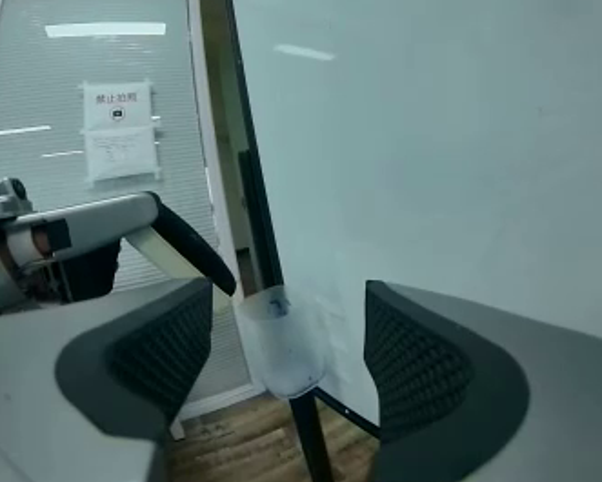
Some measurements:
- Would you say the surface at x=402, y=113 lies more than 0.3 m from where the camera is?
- No
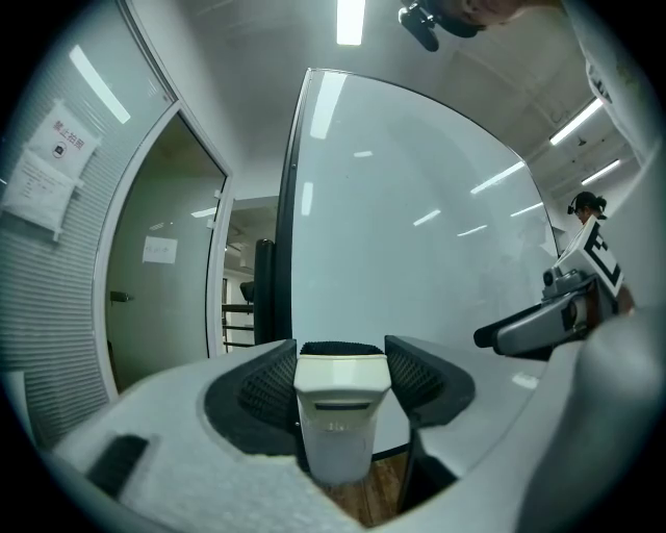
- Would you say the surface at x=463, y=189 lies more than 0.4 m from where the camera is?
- No
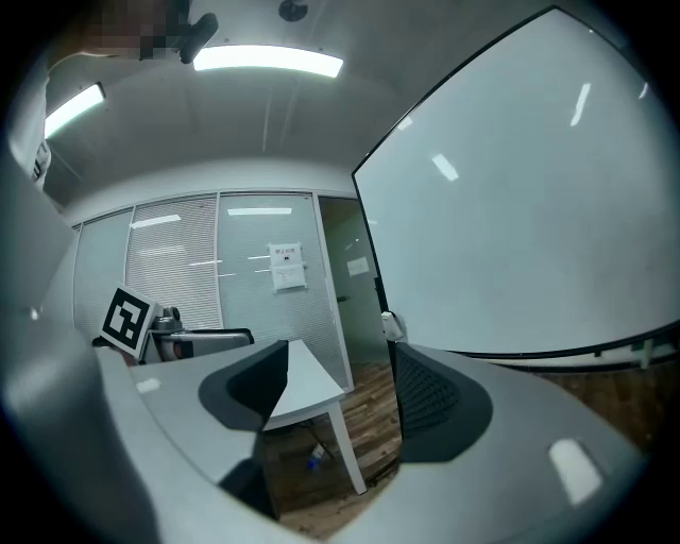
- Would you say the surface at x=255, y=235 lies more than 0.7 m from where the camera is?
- Yes
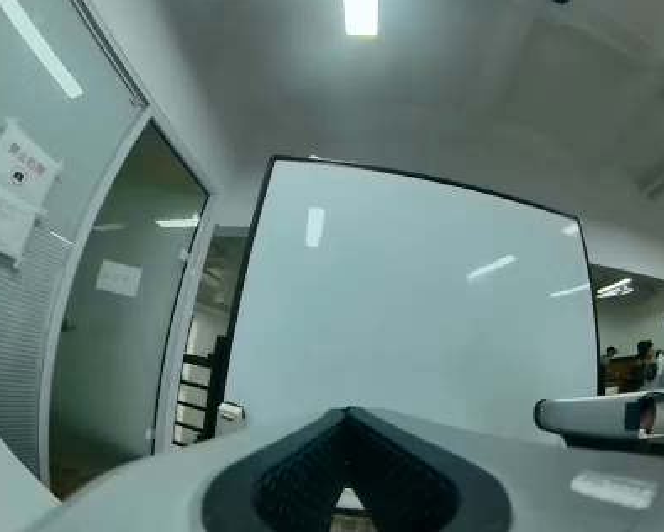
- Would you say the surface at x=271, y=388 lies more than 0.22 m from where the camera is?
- Yes
